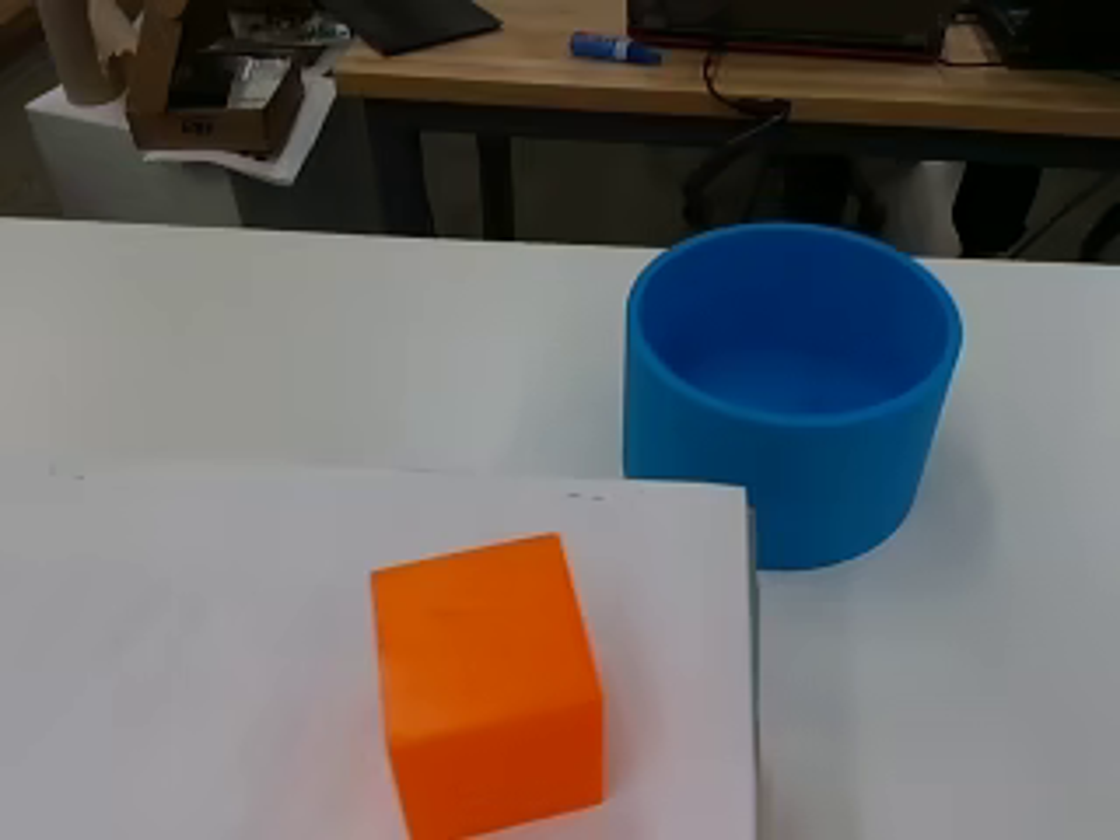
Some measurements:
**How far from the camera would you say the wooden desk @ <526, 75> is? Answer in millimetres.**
It's 1220 millimetres away.

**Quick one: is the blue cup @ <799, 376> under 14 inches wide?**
Yes.

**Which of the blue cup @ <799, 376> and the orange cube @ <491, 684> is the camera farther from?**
The blue cup, I'd say.

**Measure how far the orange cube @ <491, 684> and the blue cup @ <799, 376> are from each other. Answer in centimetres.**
About 43.3 centimetres.

